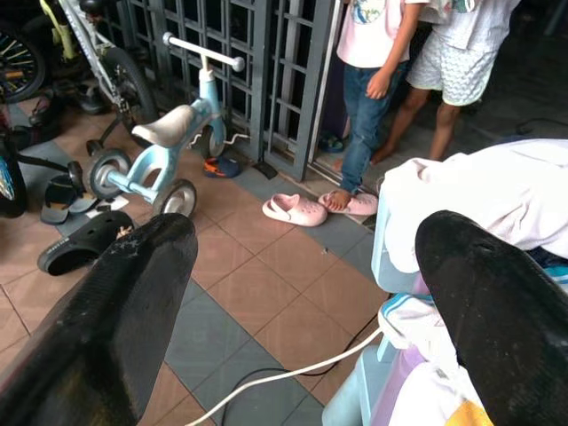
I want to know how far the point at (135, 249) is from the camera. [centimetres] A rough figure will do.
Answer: 7
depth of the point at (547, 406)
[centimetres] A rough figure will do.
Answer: 6
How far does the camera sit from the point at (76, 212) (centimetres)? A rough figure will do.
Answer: 124
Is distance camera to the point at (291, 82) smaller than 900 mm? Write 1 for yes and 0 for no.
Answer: 0
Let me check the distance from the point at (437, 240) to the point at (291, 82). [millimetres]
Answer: 1303
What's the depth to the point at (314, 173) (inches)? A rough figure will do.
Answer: 60
